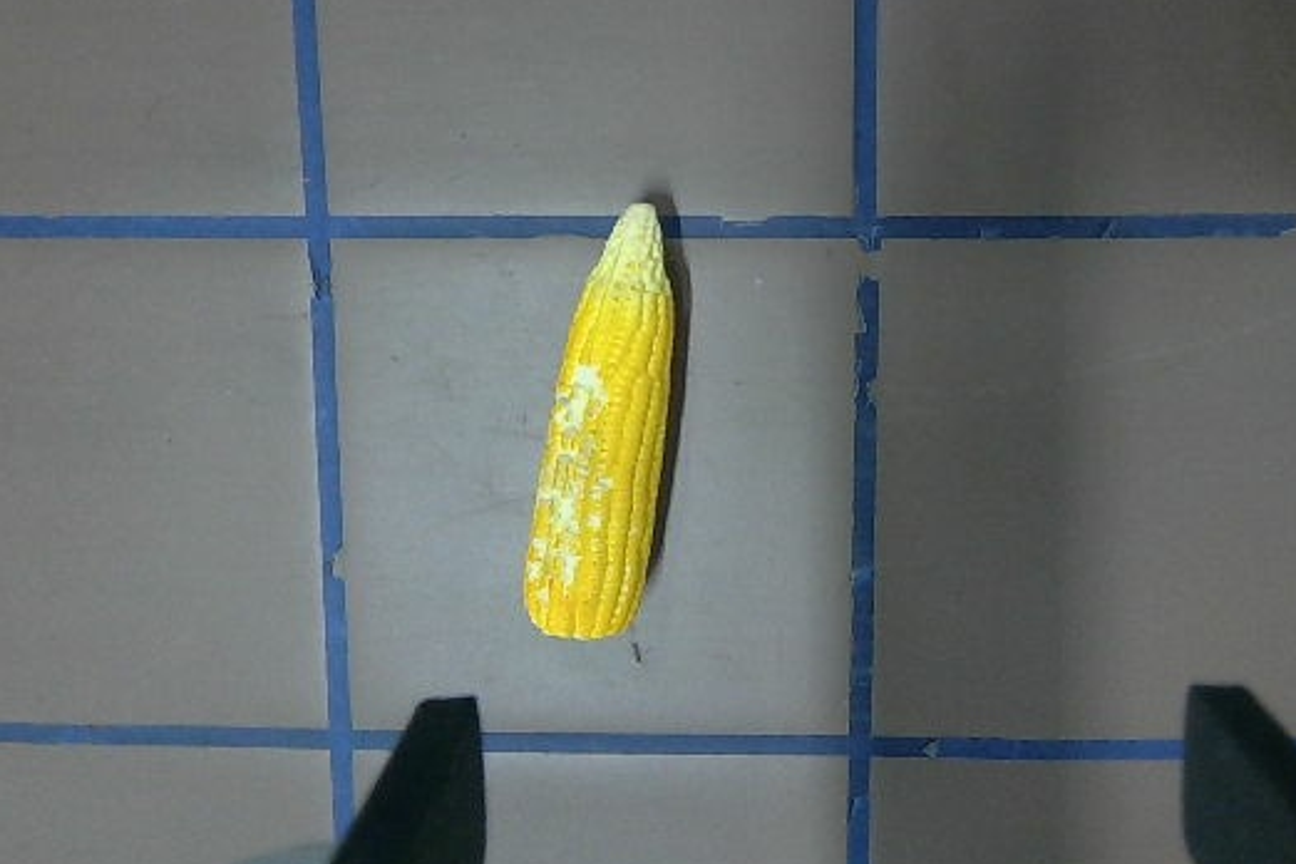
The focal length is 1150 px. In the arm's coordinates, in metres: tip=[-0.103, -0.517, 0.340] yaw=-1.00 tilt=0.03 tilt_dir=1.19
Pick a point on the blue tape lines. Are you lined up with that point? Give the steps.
Blue tape lines: pixel (328, 453)
Spot straight below the gripper: (782, 367)
Offset right in the picture ≈ -0.204 m
Offset up in the picture ≈ -0.034 m
Picture right, in the arm's axes = (cos(yaw), sin(yaw)) = (cos(-1.00), sin(-1.00)) = (0.540, -0.841)
Picture up, in the arm's axes = (-sin(yaw), cos(yaw)) = (0.841, 0.540)
Move = offset right · picture right + offset up · picture up = -0.204 · (0.540, -0.841) + (-0.034) · (0.841, 0.540) = (-0.139, 0.153) m
Goal = tip + move = (-0.103, -0.517) + (-0.139, 0.153) = (-0.242, -0.364) m
Length of the move = √((-0.139)² + 0.153²) = 0.207 m
Lined up (within 0.02 m)? 0.207 ≥ 0.02, so no
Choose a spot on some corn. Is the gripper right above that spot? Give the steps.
Corn: pixel (604, 468)
Spot straight below the gripper: (782, 367)
Offset right in the picture ≈ -0.074 m
Offset up in the picture ≈ -0.033 m
Picture right, in the arm's axes = (cos(yaw), sin(yaw)) = (cos(-1.00), sin(-1.00)) = (0.540, -0.841)
Picture up, in the arm's axes = (-sin(yaw), cos(yaw)) = (0.841, 0.540)
Move = offset right · picture right + offset up · picture up = -0.074 · (0.540, -0.841) + (-0.033) · (0.841, 0.540) = (-0.068, 0.044) m
Goal = tip + move = (-0.103, -0.517) + (-0.068, 0.044) = (-0.171, -0.473) m
Length of the move = √((-0.068)² + 0.044²) = 0.081 m
Lined up (within 0.02 m)? 0.081 ≥ 0.02, so no
